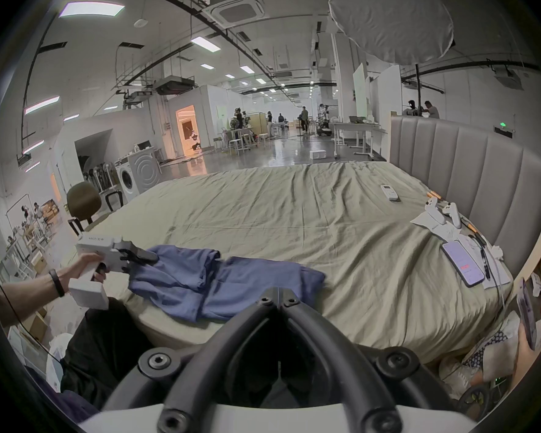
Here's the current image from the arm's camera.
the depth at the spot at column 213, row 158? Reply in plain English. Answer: About 5361 mm from the camera.
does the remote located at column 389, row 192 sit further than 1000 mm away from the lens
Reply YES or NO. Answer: NO
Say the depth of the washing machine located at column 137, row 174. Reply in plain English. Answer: It's about 2223 mm away.
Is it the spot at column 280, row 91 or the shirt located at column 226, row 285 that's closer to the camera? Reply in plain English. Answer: The closer one is the shirt located at column 226, row 285.
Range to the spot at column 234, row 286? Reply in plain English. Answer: Somewhere near 338 mm.
